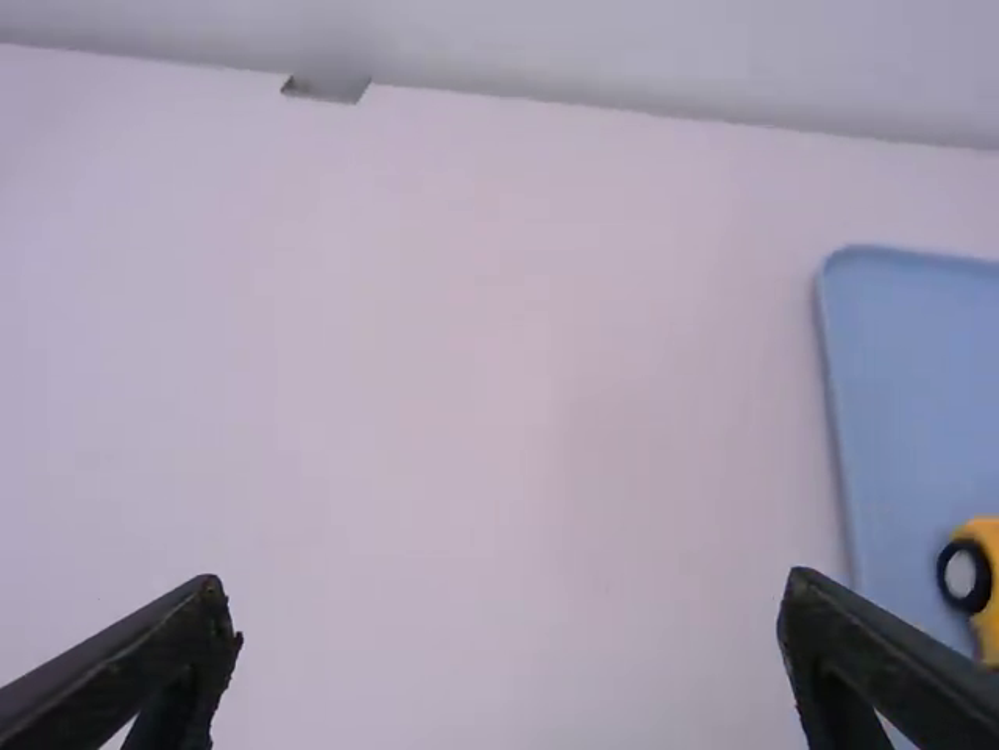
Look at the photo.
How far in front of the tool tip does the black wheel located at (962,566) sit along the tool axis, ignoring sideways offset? The black wheel located at (962,566) lies ahead of the gripper tips, along the gripper axis, by 11.7 cm.
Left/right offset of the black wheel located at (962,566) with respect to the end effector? The sideways correction needed to align the end effector with the black wheel located at (962,566) is 18.3 cm to the right.
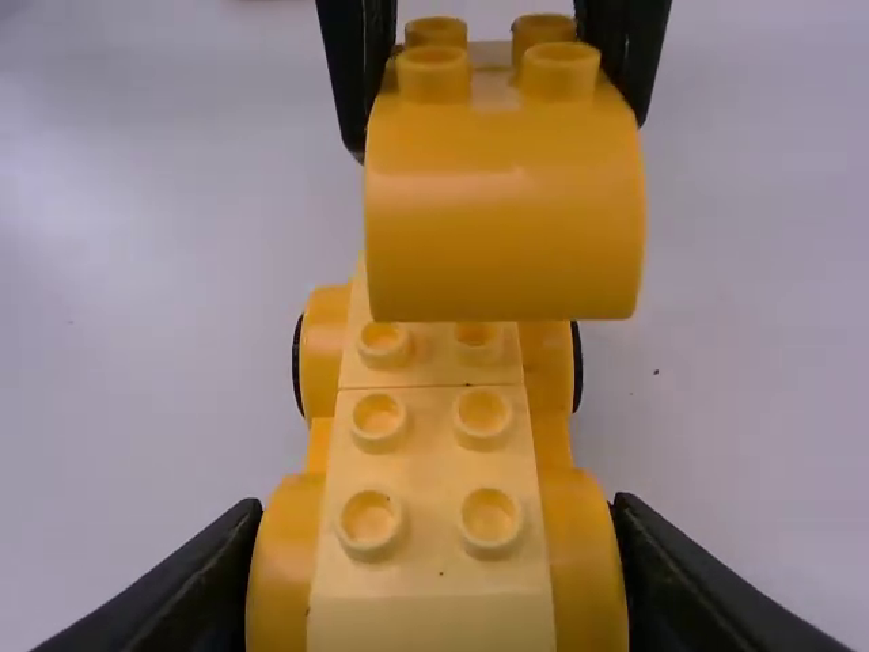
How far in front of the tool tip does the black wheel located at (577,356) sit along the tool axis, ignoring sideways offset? The black wheel located at (577,356) lies ahead of the gripper tips, along the gripper axis, by 3.1 cm.
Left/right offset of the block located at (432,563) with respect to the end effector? The sideways correction needed to align the end effector with the block located at (432,563) is 0.1 cm to the left.
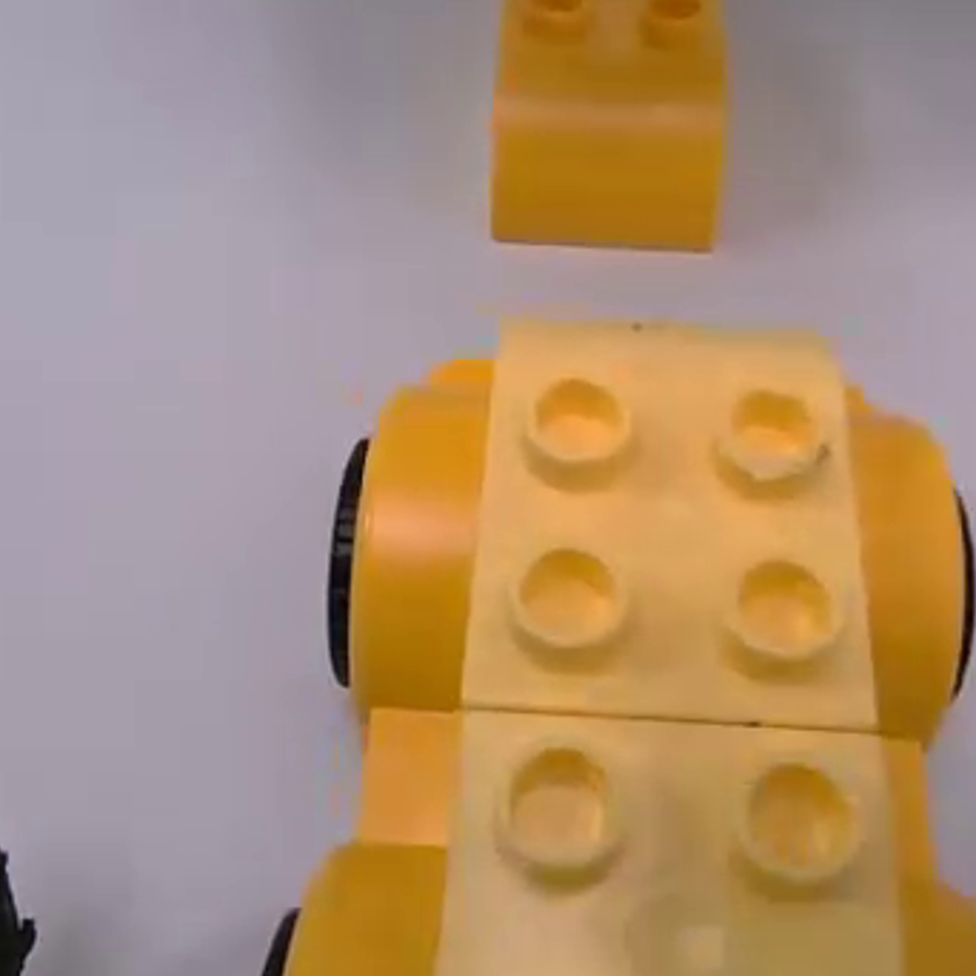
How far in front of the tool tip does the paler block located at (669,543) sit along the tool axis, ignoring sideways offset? The paler block located at (669,543) lies ahead of the gripper tips, along the gripper axis, by 0.9 cm.
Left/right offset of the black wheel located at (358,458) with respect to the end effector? The sideways correction needed to align the end effector with the black wheel located at (358,458) is 1.9 cm to the left.
